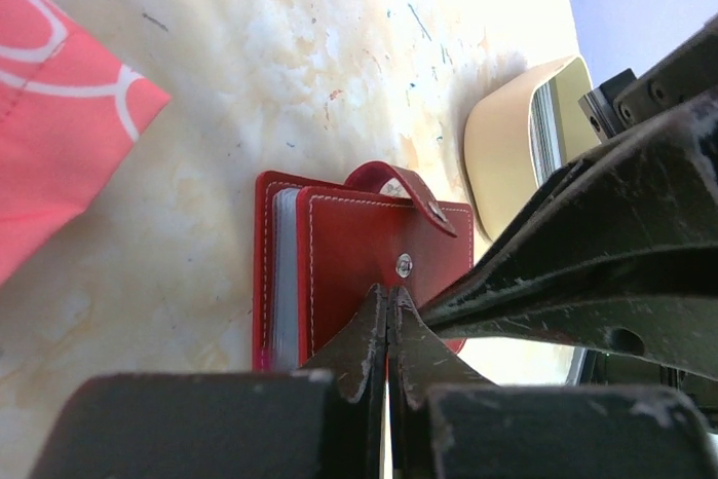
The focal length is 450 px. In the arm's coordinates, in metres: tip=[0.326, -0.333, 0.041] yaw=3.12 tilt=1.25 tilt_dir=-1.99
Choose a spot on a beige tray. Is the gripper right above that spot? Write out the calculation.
Beige tray: at (499, 163)
Where the gripper would land: (387, 296)
Error right in the picture: about 0.105 m
Error up in the picture: about 0.079 m
Picture right, in the arm's axes = (cos(yaw), sin(yaw)) = (cos(3.12), sin(3.12)) = (-1.000, 0.022)
Picture up, in the arm's axes = (-sin(yaw), cos(yaw)) = (-0.022, -1.000)
Move = error right * picture right + error up * picture up = 0.105 * (-1.000, 0.022) + 0.079 * (-0.022, -1.000) = (-0.107, -0.077) m
New position = tip + move = (0.326, -0.333) + (-0.107, -0.077) = (0.219, -0.410) m
Distance to move = sqrt((-0.107)^2 + (-0.077)^2) = 0.132 m
Lined up (within 0.02 m)? 0.132 >= 0.02, so no
